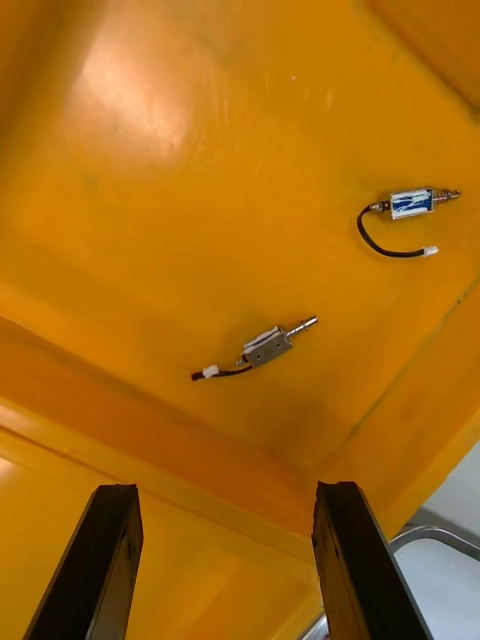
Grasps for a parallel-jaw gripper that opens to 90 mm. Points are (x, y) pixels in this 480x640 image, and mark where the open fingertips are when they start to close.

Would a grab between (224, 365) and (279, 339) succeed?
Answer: No

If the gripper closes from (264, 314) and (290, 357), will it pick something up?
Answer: Yes

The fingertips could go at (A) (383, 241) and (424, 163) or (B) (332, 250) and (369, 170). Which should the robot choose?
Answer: A

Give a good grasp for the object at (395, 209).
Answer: [[401, 173], [404, 232]]

